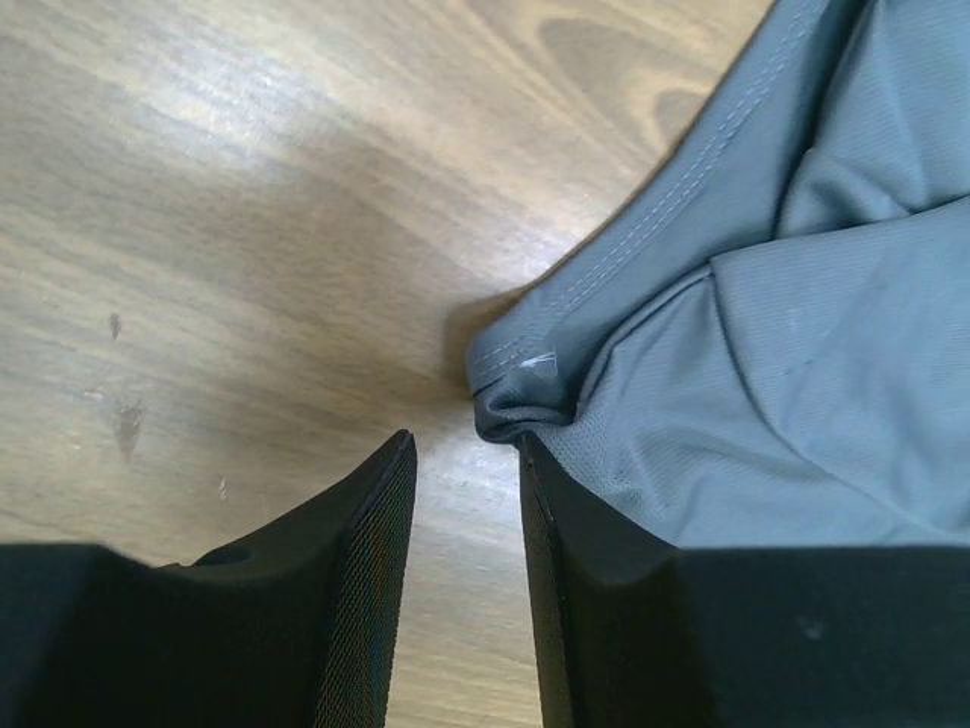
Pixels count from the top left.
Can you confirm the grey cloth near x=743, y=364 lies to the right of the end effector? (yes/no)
Yes
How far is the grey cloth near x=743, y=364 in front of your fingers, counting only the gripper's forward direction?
3.1 cm
